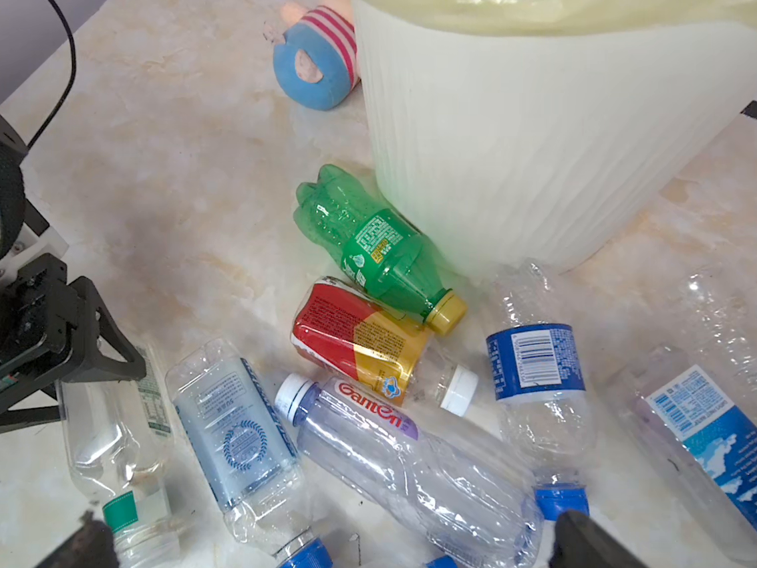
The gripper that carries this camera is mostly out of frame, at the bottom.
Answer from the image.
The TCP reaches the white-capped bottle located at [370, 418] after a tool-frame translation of 0.027 m right, 0.121 m down and 0.165 m forward.
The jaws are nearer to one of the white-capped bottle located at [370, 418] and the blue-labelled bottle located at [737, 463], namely the white-capped bottle.
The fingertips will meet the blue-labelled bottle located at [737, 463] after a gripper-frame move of 0.235 m right, 0.115 m down and 0.122 m forward.
